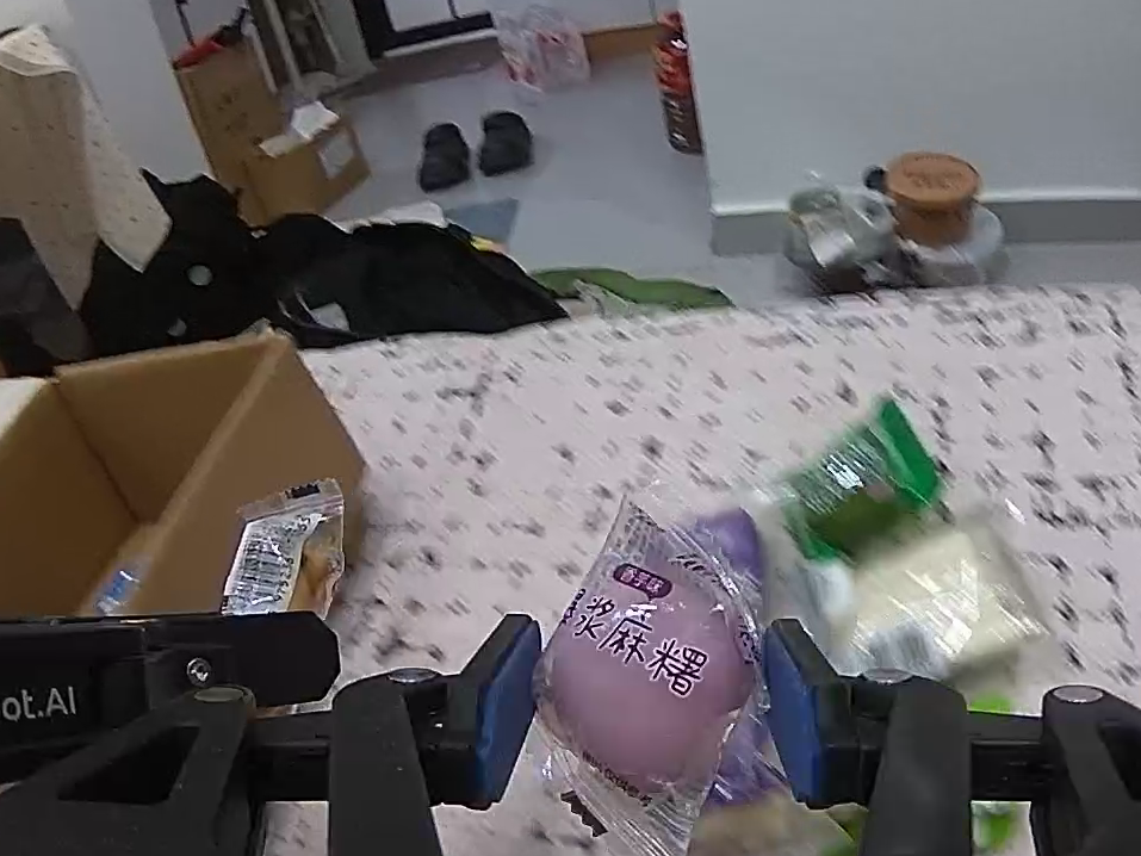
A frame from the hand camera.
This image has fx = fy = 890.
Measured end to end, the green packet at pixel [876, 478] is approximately 54 mm.
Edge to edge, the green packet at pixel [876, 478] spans 36 mm.
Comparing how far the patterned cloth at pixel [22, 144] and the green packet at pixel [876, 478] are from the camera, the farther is the patterned cloth.
